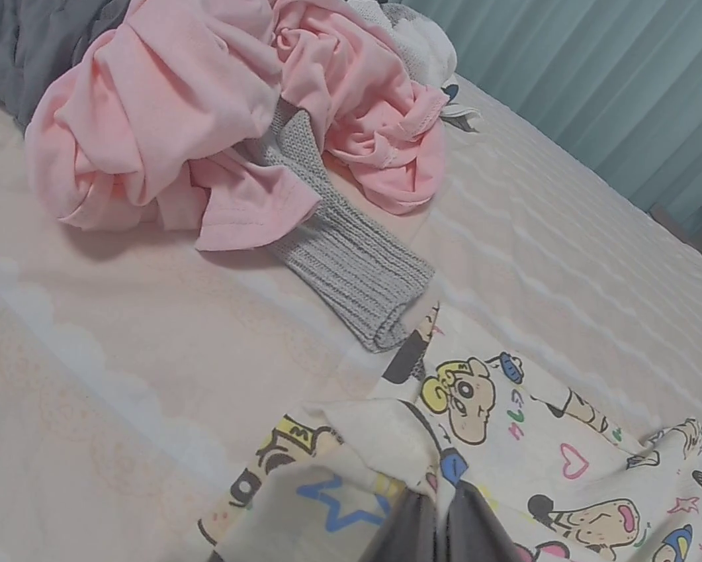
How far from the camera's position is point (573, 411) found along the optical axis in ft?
0.54

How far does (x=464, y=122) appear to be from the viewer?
49.8 cm

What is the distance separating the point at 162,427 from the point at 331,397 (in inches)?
2.63

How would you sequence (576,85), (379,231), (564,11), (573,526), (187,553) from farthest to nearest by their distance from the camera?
(576,85), (564,11), (379,231), (573,526), (187,553)

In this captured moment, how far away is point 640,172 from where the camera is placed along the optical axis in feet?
3.40

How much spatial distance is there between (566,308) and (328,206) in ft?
0.72

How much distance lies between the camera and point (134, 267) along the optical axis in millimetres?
151

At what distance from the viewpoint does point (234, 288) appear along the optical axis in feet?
0.54

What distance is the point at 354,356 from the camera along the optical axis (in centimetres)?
16.0

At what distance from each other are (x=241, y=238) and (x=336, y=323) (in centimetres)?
6.0

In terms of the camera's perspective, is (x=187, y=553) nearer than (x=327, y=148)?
Yes

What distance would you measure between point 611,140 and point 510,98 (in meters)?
0.44

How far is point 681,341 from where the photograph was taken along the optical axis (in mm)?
325

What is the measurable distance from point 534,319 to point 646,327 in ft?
0.72

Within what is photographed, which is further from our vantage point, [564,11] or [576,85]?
[576,85]

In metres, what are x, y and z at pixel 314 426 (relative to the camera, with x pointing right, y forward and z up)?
(-0.015, 0.120, -0.052)

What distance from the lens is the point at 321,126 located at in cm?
20.0

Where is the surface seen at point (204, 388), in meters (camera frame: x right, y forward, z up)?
(-0.058, 0.128, -0.040)

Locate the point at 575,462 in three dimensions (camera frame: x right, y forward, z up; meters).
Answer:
(0.119, 0.144, -0.101)

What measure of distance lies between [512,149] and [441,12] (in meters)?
0.89

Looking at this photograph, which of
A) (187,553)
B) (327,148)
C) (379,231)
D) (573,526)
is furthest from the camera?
(327,148)

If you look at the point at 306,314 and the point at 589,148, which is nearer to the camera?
the point at 306,314

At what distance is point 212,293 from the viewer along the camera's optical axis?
0.16 m
